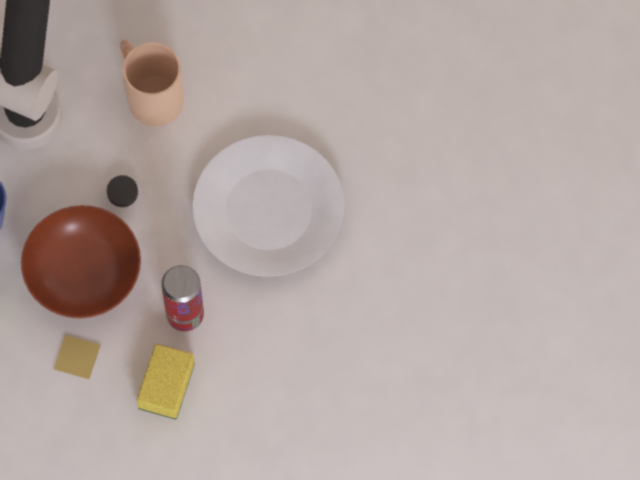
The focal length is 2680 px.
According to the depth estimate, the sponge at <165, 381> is 12.0 ft from the camera.
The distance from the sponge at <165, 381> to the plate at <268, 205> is 1.0 ft.
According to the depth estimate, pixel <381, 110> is 12.6 ft from the camera.
